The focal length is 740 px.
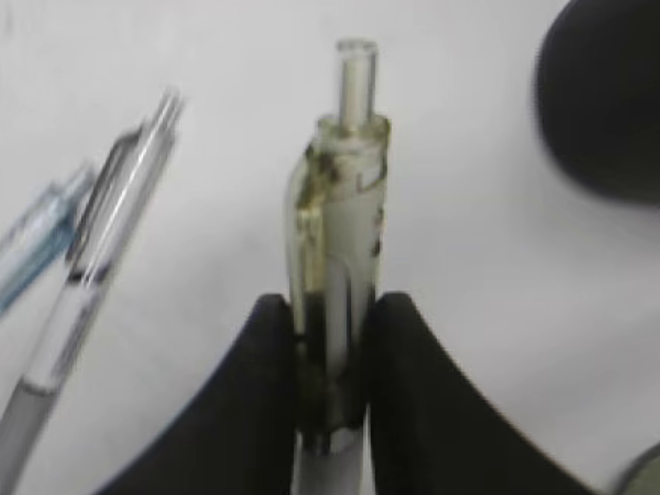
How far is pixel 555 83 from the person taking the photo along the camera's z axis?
0.232m

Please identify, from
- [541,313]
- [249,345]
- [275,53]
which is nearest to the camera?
[249,345]

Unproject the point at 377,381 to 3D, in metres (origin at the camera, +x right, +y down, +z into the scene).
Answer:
(0.007, 0.019, 0.104)

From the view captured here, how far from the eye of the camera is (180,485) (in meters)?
0.072

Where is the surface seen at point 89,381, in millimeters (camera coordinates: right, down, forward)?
(-76, 42, 239)

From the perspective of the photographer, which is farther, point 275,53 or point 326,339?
point 275,53

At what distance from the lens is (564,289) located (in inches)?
10.11

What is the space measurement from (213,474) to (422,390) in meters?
0.028

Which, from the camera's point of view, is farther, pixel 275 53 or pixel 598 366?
pixel 598 366

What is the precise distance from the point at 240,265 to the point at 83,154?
5.9cm

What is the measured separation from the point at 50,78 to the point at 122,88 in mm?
21

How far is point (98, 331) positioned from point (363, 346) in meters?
0.144

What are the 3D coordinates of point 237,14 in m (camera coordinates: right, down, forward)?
(-0.028, -0.071, 0.221)

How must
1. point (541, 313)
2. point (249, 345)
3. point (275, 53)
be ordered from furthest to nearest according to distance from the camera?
point (541, 313) > point (275, 53) > point (249, 345)

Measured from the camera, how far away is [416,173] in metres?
0.240

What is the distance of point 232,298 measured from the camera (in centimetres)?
24.0

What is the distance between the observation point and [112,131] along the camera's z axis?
0.224m

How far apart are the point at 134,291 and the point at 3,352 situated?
0.043m

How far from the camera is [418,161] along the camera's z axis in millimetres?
239

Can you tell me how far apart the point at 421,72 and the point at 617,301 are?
4.22 inches

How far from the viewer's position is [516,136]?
0.794ft

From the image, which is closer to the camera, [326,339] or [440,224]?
[326,339]

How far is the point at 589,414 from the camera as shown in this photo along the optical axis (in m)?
0.268
